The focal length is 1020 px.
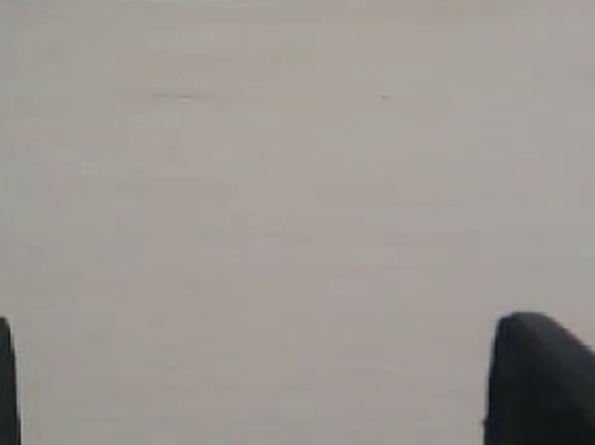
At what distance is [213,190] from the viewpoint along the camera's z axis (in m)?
0.493

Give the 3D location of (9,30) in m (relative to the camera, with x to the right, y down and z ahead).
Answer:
(-0.184, -0.122, 0.637)

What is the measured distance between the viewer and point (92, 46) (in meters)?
0.619

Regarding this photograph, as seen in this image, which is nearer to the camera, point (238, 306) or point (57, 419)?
point (57, 419)

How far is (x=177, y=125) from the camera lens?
543 mm

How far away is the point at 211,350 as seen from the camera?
0.405 metres

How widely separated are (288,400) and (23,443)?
0.095 metres

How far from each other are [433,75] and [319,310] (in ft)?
0.718

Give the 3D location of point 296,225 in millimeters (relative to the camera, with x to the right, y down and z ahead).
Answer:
(-1, 1, 470)

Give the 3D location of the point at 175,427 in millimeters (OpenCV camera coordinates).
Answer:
(-43, 72, 372)

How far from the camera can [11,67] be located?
59.8 centimetres

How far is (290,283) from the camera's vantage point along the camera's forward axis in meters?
0.438

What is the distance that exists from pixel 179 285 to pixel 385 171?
129 millimetres

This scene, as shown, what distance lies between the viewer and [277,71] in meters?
0.595

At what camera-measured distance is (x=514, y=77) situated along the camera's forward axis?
590mm

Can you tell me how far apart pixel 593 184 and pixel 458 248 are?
3.47 inches

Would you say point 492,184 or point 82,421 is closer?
point 82,421

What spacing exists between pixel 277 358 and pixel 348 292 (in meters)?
0.049

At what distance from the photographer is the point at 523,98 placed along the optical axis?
0.570 m

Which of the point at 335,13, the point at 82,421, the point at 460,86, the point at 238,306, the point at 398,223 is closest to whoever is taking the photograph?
the point at 82,421

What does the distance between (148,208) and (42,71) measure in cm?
16.1

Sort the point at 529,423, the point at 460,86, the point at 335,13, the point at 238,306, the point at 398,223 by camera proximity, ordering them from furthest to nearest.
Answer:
the point at 335,13, the point at 460,86, the point at 398,223, the point at 238,306, the point at 529,423

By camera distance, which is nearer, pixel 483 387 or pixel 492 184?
pixel 483 387
